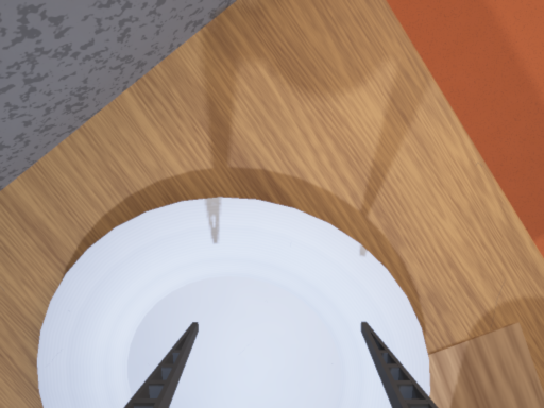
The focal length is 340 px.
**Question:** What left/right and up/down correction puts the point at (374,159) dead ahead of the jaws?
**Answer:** Right 6.1 cm, then up 8.5 cm.

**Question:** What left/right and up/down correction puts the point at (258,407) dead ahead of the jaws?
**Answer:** Left 1.4 cm, then down 9.3 cm.

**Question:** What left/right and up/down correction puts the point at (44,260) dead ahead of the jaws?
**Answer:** Left 16.4 cm, then up 1.5 cm.

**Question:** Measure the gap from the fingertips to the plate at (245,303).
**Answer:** Around 5.4 cm.

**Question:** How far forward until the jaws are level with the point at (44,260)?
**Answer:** Around 5.6 cm.

